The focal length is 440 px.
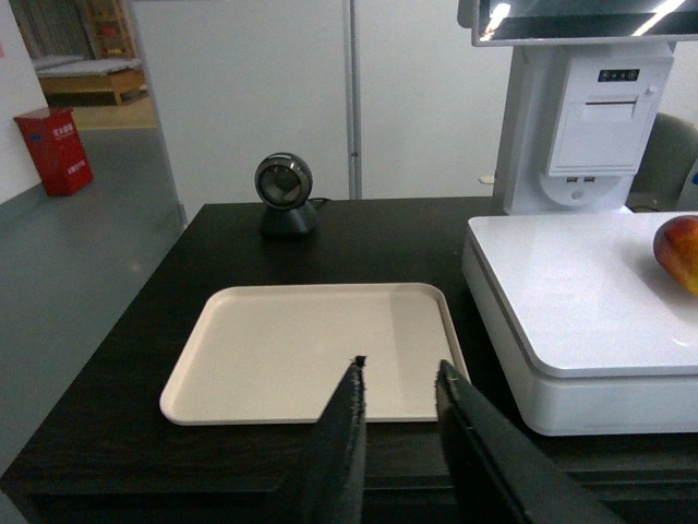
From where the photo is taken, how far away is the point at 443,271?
0.623 meters

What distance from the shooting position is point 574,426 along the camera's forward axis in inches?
14.25

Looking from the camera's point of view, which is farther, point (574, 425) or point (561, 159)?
point (561, 159)

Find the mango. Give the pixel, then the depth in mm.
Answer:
(678, 248), 411 mm

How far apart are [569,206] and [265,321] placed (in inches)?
18.14

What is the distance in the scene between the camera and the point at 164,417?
42.2 cm

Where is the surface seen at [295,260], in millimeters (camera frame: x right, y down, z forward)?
(-96, -17, 662)

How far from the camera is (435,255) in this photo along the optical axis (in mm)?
661

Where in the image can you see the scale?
[578,295]

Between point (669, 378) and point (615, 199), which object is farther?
point (615, 199)

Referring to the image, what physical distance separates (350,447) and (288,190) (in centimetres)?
65.4

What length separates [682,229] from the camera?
0.420 meters

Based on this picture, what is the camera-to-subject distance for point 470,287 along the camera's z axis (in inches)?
21.60

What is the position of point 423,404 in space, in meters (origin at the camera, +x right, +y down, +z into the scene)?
(0.061, 0.126, 0.417)

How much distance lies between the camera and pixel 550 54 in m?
0.537

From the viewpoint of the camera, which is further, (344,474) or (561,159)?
(561,159)

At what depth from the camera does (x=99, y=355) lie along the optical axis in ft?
1.631

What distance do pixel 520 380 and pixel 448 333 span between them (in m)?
0.128

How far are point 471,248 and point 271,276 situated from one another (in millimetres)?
278
